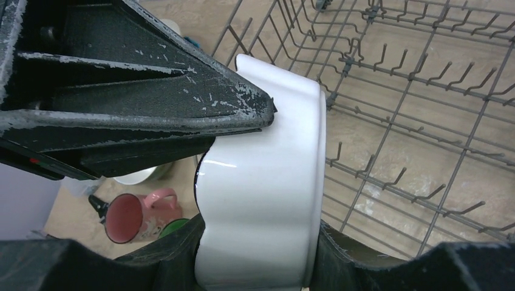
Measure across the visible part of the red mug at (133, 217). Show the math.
True size: about 13.7 cm
Edges: (106, 221), (181, 211)
Size in pixels = sqrt((181 - 106)^2 + (221 - 211)^2) = 76 px
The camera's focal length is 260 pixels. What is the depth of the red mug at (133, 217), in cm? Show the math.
Depth = focal length * true size / size in pixels = 260 * 13.7 / 76 = 46.9 cm
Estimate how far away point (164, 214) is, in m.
0.495
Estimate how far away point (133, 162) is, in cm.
11.8
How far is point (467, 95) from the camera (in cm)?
41.4
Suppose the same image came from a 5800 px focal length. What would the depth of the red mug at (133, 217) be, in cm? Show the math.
Depth = focal length * true size / size in pixels = 5800 * 13.7 / 76 = 1045.5 cm
